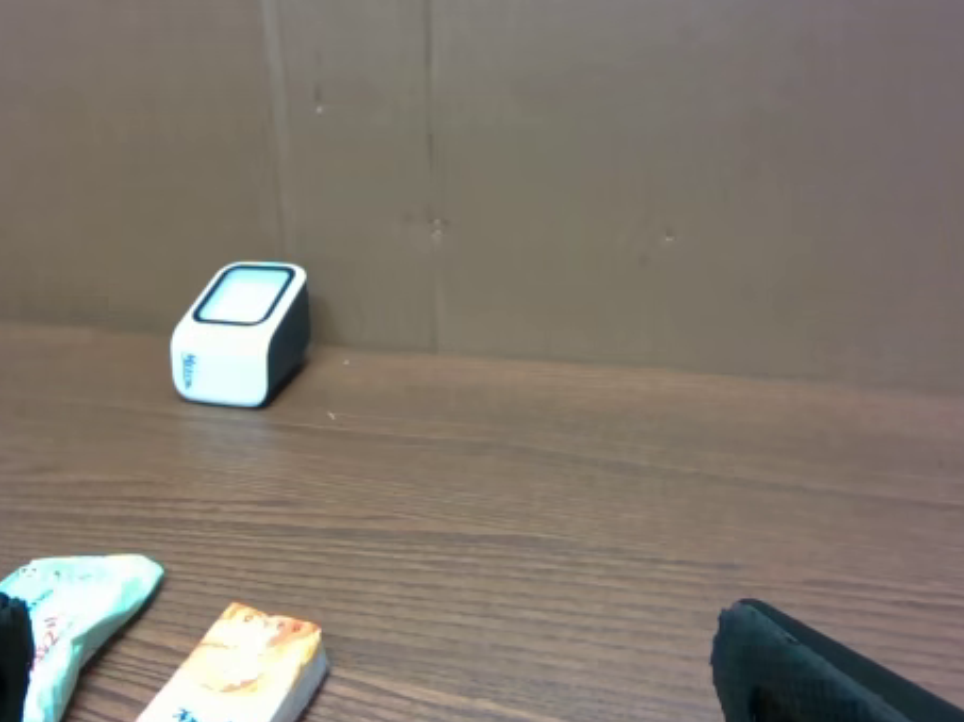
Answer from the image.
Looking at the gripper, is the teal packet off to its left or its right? Looks like left.
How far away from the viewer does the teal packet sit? Estimated at 13.4 inches.
